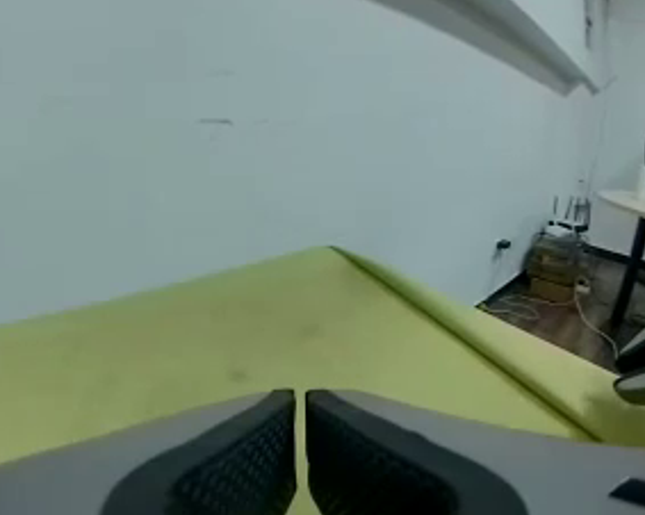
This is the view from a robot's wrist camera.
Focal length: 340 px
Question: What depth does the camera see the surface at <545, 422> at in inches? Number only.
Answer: 11

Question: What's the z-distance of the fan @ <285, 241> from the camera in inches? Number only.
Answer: Can't see any fan.

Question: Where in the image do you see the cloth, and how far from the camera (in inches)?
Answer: <181, 340>, 15 in

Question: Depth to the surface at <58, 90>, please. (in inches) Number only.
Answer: 16

